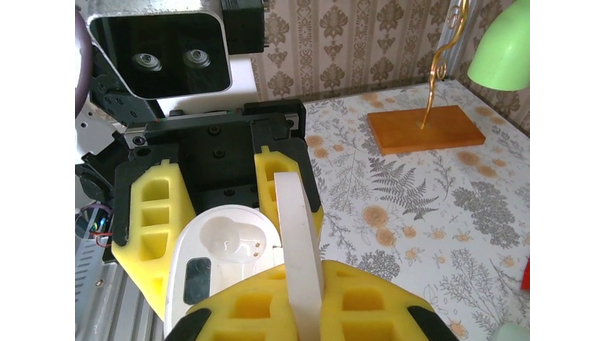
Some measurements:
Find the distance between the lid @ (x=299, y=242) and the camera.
approx. 7.5 cm
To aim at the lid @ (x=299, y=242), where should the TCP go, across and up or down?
0.3 cm left / 2.2 cm up
